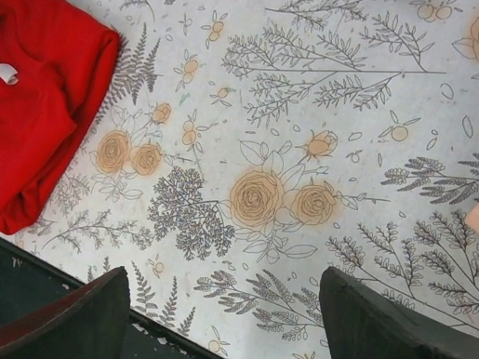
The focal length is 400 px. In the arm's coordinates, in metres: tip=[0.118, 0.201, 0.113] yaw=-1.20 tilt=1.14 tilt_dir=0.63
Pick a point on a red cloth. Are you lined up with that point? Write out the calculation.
Red cloth: pixel (12, 127)
Going straight down, the gripper lands at: (315, 288)
Offset right in the image ≈ -0.273 m
Offset up in the image ≈ 0.156 m
Image right, in the arm's axes = (cos(yaw), sin(yaw)) = (cos(-1.20), sin(-1.20)) = (0.362, -0.932)
Image up, in the arm's axes = (-sin(yaw), cos(yaw)) = (0.932, 0.362)
Move = offset right × image right + offset up × image up = -0.273 × (0.362, -0.932) + 0.156 × (0.932, 0.362) = (0.047, 0.311) m
Goal = tip + move = (0.118, 0.201) + (0.047, 0.311) = (0.165, 0.512) m
Distance to move = √(0.047² + 0.311²) = 0.315 m
Lined up (within 0.02 m)? 0.315 ≥ 0.02, so no
